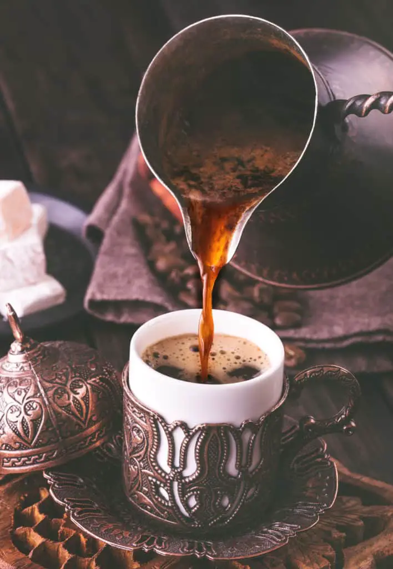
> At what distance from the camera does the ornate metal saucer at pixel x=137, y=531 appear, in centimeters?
42.9 centimeters
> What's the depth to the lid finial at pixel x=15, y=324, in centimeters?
46.3 centimeters
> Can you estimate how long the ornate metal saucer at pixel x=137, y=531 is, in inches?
4.3 inches
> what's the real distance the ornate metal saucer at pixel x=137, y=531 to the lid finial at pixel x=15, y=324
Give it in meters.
0.099 meters
